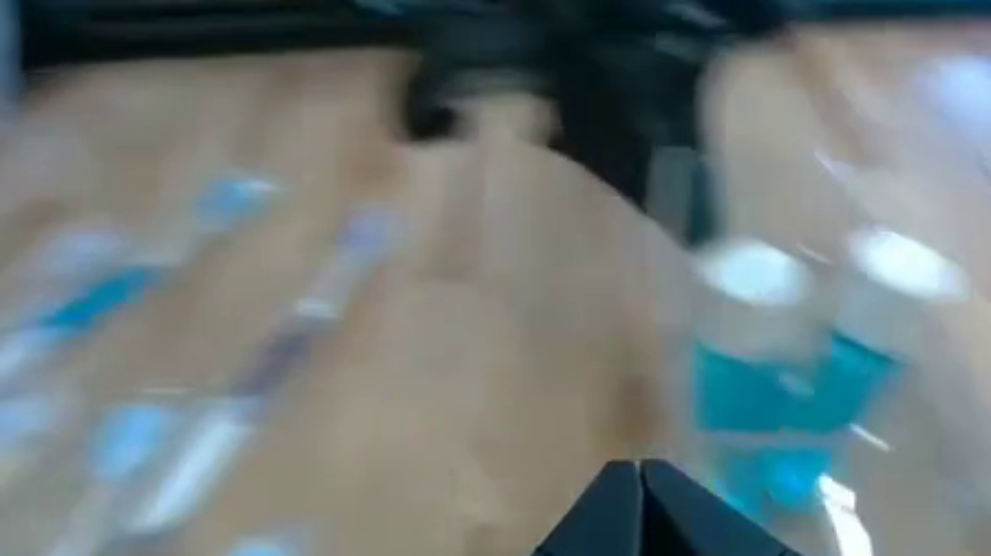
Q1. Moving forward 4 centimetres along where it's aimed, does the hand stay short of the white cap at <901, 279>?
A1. Yes

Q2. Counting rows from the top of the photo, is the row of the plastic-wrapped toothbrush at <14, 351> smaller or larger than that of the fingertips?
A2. Smaller

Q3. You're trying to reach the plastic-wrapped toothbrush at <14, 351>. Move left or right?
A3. Left

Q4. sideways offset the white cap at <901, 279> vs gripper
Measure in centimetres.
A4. 7 centimetres right

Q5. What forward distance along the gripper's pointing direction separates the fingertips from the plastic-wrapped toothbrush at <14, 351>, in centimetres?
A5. 18 centimetres

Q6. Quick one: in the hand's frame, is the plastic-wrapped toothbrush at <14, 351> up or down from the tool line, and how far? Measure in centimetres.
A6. 4 centimetres down

